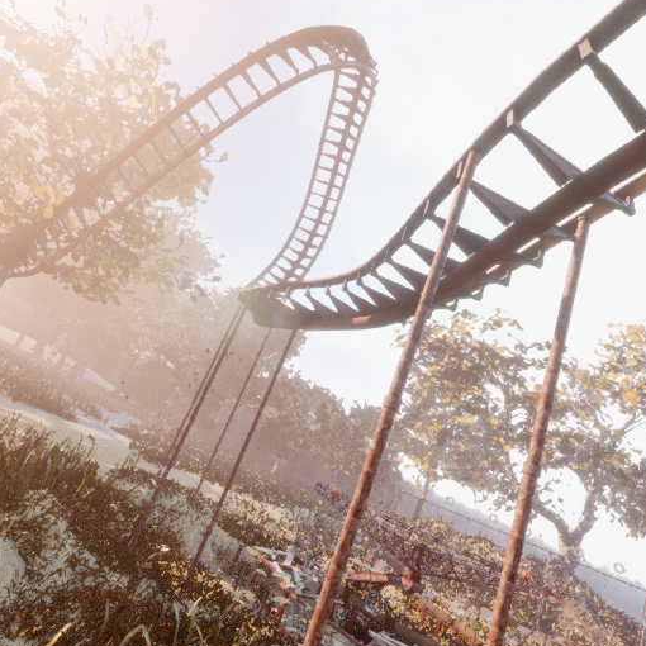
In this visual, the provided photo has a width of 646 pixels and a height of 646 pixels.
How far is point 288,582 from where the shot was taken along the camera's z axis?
1382 cm

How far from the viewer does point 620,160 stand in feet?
15.8

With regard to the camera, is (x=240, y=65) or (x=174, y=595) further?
(x=240, y=65)

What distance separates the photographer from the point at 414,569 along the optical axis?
16.3 meters

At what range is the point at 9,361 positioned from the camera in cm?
4041

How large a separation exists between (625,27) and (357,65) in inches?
609

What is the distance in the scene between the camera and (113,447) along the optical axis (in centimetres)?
2602

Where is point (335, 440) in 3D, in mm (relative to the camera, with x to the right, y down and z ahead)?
(2085, 22278, 76843)

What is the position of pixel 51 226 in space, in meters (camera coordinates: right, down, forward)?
(-12.07, -4.29, 17.35)

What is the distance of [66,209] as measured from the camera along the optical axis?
54.8ft

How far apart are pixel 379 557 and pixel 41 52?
1635 inches

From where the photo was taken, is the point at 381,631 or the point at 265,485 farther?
the point at 265,485

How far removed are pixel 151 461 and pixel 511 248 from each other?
2797 cm

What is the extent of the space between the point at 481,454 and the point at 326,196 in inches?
2308

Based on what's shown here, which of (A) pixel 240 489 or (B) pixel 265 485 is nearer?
(A) pixel 240 489

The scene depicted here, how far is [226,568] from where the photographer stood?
1601cm

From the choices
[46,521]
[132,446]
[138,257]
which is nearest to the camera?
[46,521]

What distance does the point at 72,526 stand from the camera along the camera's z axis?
1039 cm

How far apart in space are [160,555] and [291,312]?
952cm

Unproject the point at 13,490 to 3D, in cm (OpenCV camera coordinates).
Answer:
(-778, 421, 967)

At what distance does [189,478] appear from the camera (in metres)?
28.3

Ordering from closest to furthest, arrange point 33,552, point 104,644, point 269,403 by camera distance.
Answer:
1. point 104,644
2. point 33,552
3. point 269,403

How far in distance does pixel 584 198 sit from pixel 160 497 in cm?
1870
